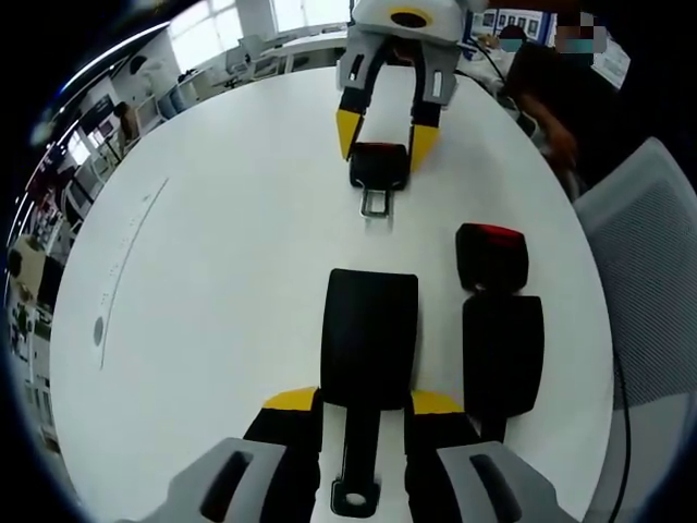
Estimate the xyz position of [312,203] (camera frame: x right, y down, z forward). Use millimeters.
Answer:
(-41, -65, 186)

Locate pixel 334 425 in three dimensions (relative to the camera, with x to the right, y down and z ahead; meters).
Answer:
(-0.015, 0.088, 0.120)

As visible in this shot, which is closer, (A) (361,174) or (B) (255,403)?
(B) (255,403)

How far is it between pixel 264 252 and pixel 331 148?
136 millimetres

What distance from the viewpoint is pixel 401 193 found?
0.615ft

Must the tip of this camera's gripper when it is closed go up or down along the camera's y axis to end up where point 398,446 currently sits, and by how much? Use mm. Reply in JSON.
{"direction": "down", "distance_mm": 43}

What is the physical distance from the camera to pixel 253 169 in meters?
0.212

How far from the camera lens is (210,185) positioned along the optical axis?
0.208 meters

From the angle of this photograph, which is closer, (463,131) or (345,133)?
(345,133)

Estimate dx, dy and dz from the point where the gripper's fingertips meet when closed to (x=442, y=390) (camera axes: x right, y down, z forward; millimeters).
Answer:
(48, 11, 11)

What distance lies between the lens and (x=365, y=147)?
182 millimetres

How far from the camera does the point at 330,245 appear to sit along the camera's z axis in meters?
0.169

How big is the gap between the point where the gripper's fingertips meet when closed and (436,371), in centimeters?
4.7

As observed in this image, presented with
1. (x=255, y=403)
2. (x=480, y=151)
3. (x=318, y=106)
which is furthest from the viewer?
(x=318, y=106)

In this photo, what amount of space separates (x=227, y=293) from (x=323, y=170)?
141 millimetres

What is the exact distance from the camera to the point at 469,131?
237mm

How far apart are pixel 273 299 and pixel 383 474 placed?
0.459 ft

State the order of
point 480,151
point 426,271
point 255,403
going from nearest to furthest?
point 255,403 < point 426,271 < point 480,151

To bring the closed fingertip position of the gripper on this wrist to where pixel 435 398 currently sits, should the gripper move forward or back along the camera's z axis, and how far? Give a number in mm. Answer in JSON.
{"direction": "back", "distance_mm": 28}

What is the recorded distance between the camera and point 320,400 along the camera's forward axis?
103mm

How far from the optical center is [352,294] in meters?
0.120

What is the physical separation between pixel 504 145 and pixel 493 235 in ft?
0.681

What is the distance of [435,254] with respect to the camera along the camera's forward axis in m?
0.164

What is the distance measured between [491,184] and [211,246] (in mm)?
275

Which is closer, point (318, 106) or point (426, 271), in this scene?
point (426, 271)

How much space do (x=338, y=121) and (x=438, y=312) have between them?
0.575 ft

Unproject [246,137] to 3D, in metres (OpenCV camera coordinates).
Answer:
(-0.155, -0.195, 0.245)
